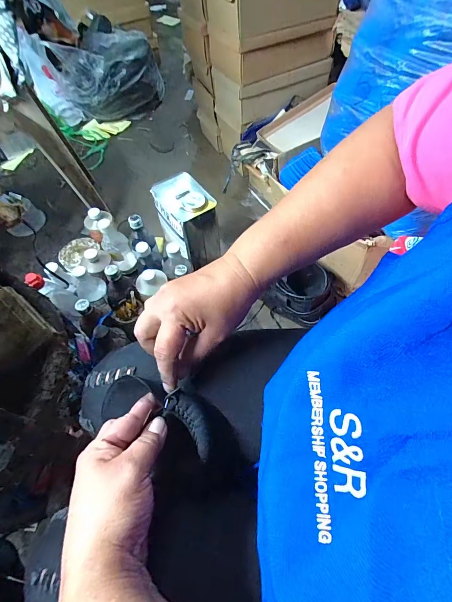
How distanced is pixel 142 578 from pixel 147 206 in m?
0.976

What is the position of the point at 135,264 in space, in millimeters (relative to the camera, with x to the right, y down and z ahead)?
(-258, -105, 940)

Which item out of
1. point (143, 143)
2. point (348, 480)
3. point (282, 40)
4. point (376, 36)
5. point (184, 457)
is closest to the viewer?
point (348, 480)

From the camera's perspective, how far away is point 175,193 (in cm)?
78.9

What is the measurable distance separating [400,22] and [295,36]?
0.394 metres

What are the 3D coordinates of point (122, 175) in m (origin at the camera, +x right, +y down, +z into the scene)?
(-0.384, -0.470, 1.223)

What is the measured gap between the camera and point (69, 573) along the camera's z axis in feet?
0.639

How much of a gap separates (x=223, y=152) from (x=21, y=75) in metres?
0.647

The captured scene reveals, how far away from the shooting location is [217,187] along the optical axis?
3.605ft

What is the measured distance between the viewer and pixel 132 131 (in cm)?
132.1

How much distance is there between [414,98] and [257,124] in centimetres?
78.6

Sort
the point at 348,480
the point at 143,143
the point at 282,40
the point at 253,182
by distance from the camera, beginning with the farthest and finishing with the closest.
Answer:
the point at 143,143, the point at 253,182, the point at 282,40, the point at 348,480

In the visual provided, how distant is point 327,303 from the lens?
2.562 ft

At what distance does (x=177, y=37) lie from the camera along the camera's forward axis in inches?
67.57

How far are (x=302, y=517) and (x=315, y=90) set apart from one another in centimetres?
114.3

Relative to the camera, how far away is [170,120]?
54.26 inches

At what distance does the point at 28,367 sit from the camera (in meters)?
0.505

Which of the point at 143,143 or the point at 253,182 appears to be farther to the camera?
the point at 143,143

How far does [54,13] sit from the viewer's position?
0.645m

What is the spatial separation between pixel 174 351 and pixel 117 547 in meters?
0.133

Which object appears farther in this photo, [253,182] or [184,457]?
[253,182]

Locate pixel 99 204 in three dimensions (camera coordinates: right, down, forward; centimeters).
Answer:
(-36.0, -27.8, 94.7)
